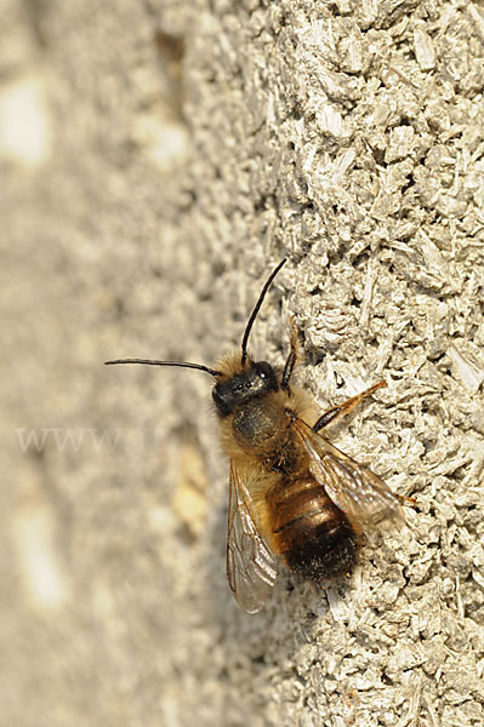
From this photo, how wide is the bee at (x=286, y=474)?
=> About 0.5 cm
